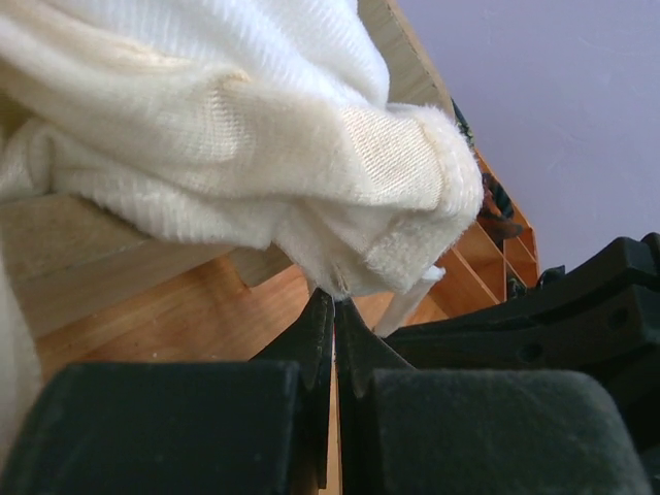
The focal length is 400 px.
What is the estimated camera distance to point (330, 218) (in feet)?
0.327

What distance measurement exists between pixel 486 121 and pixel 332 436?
0.580 meters

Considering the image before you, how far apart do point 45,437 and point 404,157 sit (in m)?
0.071

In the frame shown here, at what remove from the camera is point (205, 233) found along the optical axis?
3.10 inches

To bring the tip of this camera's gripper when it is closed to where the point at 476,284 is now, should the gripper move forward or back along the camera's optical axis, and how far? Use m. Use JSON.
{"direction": "forward", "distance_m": 0.218}

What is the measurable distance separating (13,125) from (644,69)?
0.627 metres

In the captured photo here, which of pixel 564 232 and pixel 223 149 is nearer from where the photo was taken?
pixel 223 149

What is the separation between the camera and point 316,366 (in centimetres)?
7.9

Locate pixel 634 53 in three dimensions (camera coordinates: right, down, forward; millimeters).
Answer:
(360, -239, 480)

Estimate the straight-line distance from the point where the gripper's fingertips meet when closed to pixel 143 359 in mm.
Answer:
97

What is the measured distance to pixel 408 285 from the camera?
0.111m

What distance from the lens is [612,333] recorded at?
5.03 inches

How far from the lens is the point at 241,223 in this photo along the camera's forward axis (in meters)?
0.088

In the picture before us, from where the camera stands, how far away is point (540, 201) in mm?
586

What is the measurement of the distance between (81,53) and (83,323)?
0.481 feet

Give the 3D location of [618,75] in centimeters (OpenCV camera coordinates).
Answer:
(35.1, -21.8, 49.5)

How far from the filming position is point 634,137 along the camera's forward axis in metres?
0.508

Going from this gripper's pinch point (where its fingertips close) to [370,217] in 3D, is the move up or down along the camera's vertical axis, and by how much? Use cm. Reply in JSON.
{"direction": "up", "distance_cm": 2.7}

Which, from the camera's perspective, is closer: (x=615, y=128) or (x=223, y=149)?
(x=223, y=149)

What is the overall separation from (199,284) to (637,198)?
22.60 inches

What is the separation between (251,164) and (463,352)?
13.1 centimetres

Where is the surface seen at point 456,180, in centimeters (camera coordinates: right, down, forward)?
(2.7, -1.6, 9.0)

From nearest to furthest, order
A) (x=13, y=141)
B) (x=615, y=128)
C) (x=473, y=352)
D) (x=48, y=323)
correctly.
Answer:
(x=13, y=141), (x=48, y=323), (x=473, y=352), (x=615, y=128)

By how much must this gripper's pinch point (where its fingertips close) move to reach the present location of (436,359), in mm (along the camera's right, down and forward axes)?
(45, 30, 30)

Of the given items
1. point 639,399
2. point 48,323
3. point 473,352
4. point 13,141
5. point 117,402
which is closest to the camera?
point 117,402

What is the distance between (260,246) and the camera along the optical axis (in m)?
0.098

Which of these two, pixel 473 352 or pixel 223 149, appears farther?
pixel 473 352
